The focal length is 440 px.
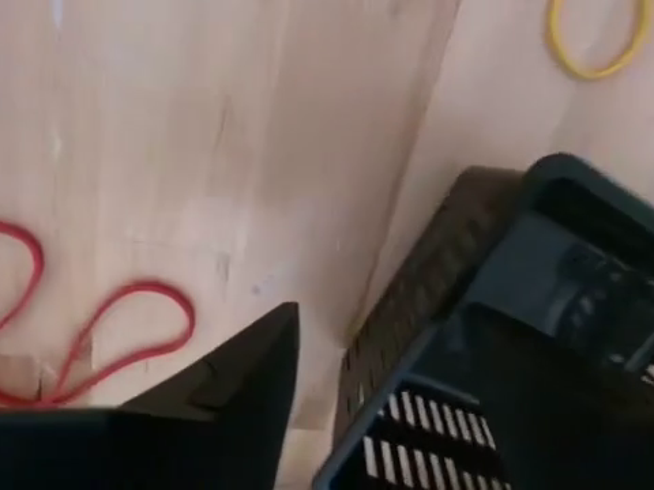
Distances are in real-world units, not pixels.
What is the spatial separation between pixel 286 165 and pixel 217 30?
40mm

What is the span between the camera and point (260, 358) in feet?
0.247

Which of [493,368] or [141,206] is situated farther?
[141,206]

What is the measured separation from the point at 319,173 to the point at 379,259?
3.7 cm

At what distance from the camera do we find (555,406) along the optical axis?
66mm

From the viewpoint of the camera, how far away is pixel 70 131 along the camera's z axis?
12.3 centimetres

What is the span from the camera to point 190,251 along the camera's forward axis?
14.3 centimetres

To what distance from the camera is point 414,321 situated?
4.39 inches

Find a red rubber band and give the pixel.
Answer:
[37, 275]

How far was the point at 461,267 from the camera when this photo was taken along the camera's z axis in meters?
0.100

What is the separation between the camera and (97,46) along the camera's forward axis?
0.377 feet

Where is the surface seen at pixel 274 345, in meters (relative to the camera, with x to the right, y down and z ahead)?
(-0.010, 0.018, 0.081)

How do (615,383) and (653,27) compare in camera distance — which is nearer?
(615,383)

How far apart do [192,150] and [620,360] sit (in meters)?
0.193

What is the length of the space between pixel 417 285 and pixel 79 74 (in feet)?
0.350

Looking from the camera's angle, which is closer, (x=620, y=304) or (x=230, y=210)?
(x=230, y=210)

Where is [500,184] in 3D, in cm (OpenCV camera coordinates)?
(4.2, -1.5, 10.5)

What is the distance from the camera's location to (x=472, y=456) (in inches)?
6.88
